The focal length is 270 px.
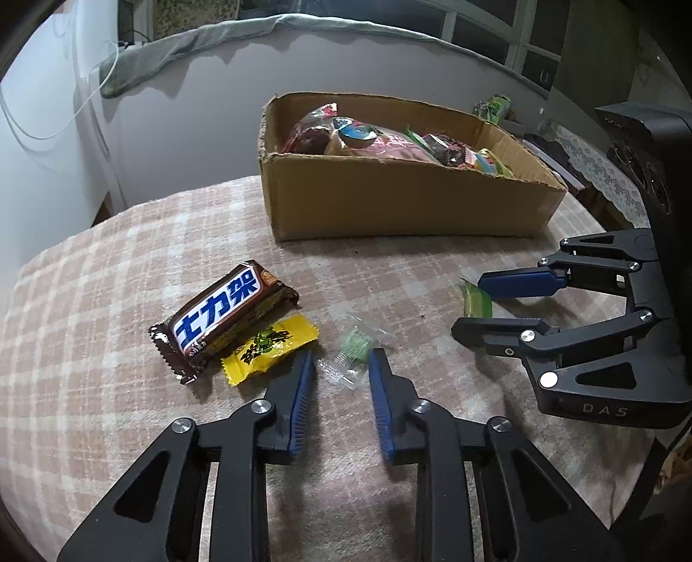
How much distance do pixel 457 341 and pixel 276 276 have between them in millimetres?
113

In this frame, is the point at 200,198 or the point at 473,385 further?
the point at 200,198

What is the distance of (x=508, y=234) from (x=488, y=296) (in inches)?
3.43

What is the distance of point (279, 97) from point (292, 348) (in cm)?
24.1

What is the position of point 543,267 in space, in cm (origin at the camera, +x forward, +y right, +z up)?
(12.6, 12.0, 1.2)

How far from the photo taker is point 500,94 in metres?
0.625

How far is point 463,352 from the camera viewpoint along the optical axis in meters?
0.136

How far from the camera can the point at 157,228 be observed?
17.5 centimetres

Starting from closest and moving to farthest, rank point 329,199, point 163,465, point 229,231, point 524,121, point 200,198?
point 163,465 < point 329,199 < point 229,231 < point 200,198 < point 524,121

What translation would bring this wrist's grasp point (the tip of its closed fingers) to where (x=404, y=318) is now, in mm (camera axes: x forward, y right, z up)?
(17, 36, 18)

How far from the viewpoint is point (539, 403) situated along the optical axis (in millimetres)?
74

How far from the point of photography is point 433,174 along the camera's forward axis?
0.139 metres

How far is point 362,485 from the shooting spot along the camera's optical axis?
9.2 centimetres

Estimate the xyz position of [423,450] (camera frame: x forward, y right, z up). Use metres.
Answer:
(0.065, 0.024, -0.047)

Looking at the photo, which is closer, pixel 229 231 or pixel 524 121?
pixel 229 231

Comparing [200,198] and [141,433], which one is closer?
[141,433]

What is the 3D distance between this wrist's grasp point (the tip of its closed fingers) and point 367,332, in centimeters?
2.1

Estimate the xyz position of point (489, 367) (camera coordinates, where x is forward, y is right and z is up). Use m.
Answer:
(0.131, 0.085, -0.045)

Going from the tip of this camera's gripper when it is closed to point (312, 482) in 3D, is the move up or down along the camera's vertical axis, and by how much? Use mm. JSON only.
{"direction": "down", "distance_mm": 48}

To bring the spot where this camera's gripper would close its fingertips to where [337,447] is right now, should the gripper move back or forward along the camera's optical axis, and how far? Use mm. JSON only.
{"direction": "back", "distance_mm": 28}

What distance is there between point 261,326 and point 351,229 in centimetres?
8.5

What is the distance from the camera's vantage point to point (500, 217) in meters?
0.178

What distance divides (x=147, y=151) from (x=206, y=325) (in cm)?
60.5

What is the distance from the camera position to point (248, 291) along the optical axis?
12.6 cm

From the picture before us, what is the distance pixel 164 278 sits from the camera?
5.82 inches

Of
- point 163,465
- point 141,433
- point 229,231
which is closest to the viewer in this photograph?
point 163,465

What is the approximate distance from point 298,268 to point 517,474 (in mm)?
151
